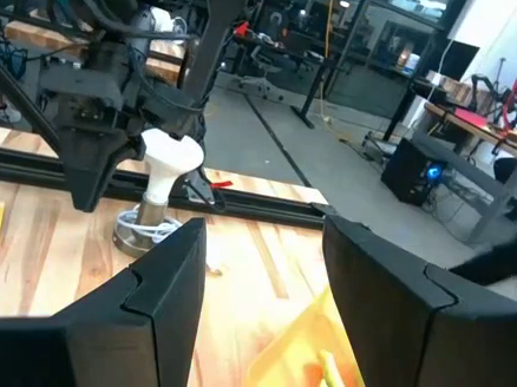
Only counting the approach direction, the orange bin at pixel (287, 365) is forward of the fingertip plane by 26 centimeters.
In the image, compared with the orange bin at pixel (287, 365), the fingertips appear higher.
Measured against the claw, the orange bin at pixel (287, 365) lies right.
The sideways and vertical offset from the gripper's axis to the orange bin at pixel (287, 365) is 5 centimeters to the right and 33 centimeters down.
